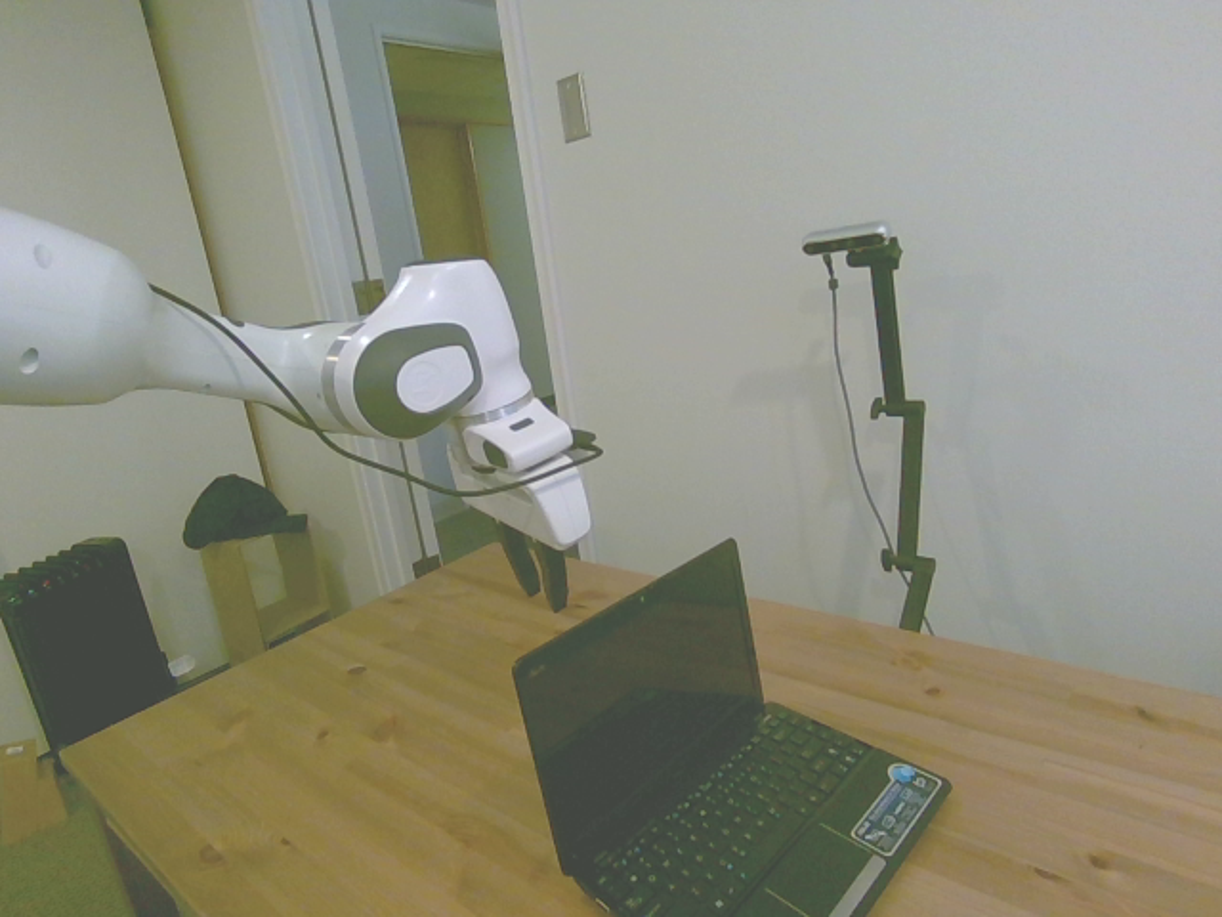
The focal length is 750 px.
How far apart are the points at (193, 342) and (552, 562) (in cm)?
34.8
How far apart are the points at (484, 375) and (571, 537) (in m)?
0.16
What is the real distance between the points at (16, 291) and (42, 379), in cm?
4.9
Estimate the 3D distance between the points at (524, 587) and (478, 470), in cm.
15.6
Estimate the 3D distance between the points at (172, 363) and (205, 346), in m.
0.03
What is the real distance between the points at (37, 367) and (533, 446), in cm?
33.0
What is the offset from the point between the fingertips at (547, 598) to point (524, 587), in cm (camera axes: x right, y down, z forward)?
-2.5, -1.0, 1.2
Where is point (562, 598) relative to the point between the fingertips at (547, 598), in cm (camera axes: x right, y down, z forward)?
1.8, -0.6, -3.3
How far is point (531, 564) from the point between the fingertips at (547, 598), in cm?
3.9
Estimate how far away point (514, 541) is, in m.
0.76
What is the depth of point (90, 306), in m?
0.41
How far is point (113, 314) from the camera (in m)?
0.42
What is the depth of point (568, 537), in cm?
64.2
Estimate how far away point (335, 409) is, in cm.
58.3
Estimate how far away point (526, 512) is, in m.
0.67
